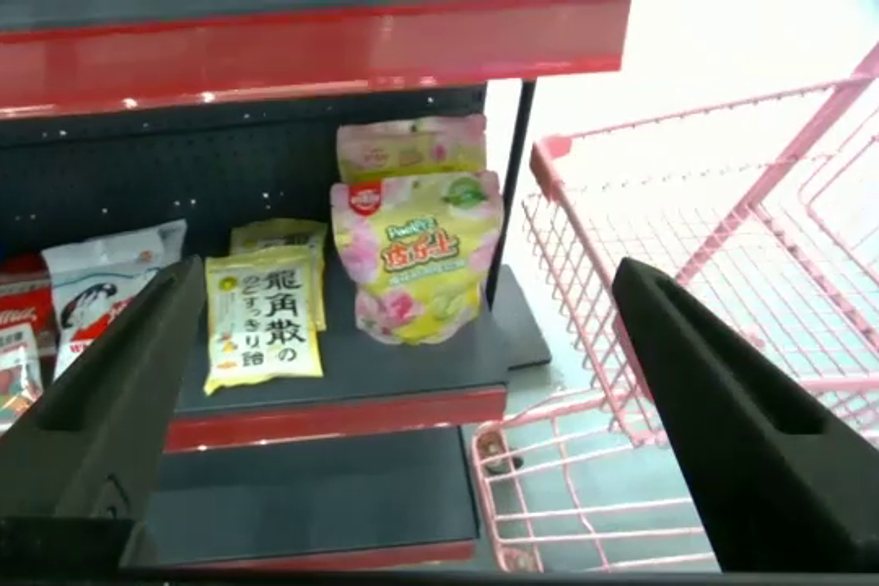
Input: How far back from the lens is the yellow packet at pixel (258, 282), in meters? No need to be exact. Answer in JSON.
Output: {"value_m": 0.67}
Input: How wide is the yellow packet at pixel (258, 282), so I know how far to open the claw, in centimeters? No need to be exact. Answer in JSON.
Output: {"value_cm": 12}
